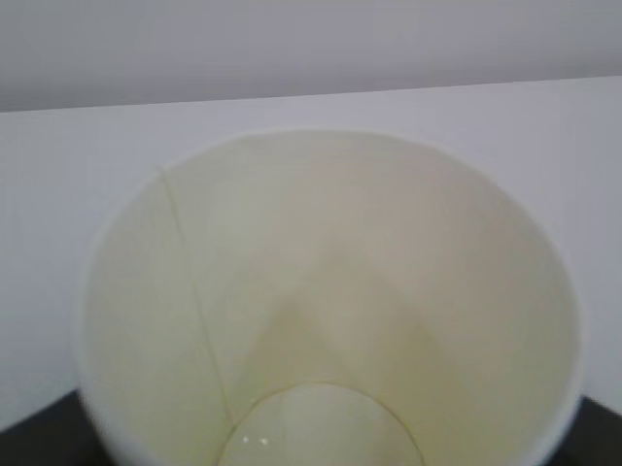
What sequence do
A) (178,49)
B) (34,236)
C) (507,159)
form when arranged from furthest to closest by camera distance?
(178,49) > (507,159) > (34,236)

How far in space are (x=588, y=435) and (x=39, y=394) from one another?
14.4cm

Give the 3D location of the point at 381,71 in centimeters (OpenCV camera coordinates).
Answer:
(5.1, -10.5, 34.5)

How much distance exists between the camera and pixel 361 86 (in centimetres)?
35.2

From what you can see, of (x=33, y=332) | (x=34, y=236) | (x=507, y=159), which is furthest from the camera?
(x=507, y=159)

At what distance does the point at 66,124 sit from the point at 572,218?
0.889 feet

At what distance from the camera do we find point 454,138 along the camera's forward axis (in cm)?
26.8

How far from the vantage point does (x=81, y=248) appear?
0.20 metres

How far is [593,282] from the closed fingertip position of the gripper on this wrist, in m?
0.12

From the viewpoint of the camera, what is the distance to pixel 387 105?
302mm

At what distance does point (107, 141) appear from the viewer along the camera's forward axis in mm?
265

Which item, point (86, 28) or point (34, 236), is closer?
point (34, 236)

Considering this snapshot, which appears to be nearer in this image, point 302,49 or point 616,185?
point 616,185

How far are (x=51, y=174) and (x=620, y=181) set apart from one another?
0.28 meters

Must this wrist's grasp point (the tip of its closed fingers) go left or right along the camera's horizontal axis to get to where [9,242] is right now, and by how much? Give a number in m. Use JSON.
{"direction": "left", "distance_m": 0.126}

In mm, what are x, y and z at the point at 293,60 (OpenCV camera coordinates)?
(-13, -108, 331)

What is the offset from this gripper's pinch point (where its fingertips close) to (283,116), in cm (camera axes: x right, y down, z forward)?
(-1.9, -9.3, 16.9)

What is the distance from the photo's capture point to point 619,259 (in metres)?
0.19

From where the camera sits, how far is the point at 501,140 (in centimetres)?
26.6

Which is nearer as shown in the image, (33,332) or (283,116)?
(33,332)

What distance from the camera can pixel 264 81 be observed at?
339 mm

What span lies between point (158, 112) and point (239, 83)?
0.07 metres

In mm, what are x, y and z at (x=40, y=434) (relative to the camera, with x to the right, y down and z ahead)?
(-38, 31, 68)

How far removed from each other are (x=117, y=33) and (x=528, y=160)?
256 mm

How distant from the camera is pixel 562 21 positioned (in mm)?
338

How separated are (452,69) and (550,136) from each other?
10.7cm
